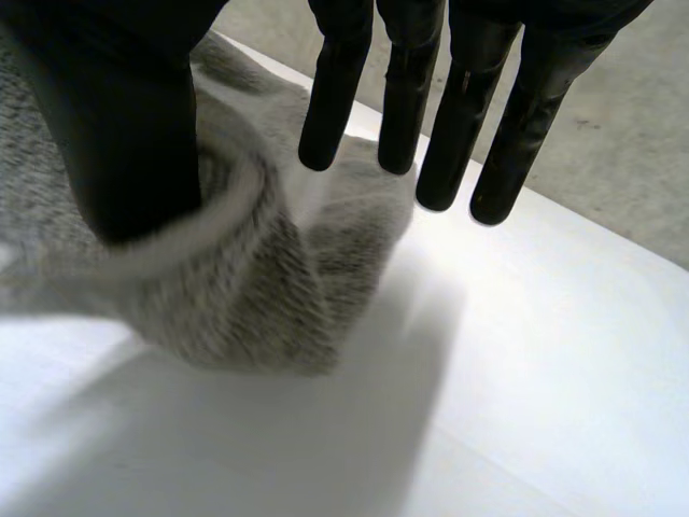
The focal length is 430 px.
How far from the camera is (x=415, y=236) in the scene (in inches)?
16.47

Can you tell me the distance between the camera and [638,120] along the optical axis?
1.781 feet

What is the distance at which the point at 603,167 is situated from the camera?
1.890 feet

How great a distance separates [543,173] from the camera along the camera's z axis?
0.61 meters

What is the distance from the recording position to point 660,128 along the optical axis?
538 mm

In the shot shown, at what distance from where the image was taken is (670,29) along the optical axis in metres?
0.50

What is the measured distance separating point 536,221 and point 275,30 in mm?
494

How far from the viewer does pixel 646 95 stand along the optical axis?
1.742 feet

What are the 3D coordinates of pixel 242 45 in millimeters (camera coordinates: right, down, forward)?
(-161, -344, 693)

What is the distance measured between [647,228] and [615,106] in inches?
6.90

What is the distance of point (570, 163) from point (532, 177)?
0.05 meters

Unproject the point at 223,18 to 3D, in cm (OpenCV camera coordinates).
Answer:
(-19.5, -39.2, 69.8)

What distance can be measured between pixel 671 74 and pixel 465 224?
0.33m

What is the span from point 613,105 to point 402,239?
375 mm

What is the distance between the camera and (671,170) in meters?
0.55

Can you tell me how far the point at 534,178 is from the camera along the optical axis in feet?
2.01

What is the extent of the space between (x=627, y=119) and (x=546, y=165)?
0.11 metres

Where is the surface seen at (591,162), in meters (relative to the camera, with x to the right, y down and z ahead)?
(0.345, -0.128, 0.579)
